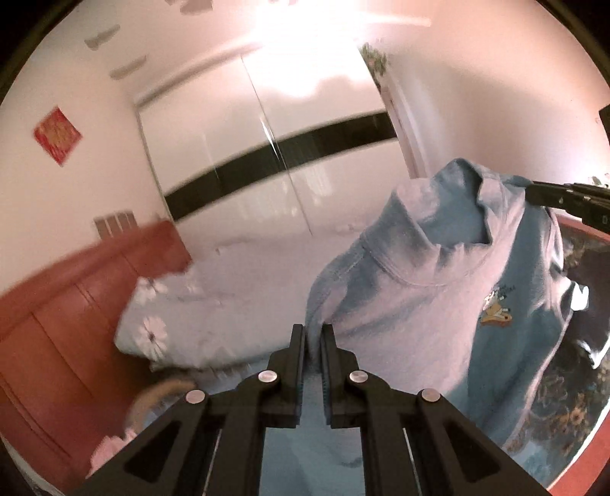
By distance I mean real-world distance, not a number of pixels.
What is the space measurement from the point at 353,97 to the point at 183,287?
74.85 inches

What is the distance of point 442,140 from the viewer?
2.378 metres

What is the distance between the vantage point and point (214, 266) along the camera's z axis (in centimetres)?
121.3

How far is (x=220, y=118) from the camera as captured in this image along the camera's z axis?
152.5 cm

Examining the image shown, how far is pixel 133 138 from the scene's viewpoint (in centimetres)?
133.7

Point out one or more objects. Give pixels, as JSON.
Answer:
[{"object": "light blue sweatshirt", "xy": [438, 305]}]

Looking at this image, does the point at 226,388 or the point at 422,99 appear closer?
the point at 226,388

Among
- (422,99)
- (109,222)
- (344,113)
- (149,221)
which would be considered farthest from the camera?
(422,99)

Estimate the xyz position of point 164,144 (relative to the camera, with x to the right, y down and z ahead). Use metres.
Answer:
(-1.223, -1.046, 1.528)

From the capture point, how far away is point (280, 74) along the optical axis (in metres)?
1.451

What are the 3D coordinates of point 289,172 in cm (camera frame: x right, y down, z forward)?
(-14.2, -74.9, 174.3)

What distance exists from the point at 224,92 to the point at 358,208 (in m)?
1.533

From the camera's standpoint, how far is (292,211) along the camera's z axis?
184.3 centimetres

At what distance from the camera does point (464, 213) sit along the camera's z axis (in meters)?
0.145

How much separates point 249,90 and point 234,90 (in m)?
0.134

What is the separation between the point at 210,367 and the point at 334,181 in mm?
1613

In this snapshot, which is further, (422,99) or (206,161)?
(422,99)

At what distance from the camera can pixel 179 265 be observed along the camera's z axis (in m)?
1.417
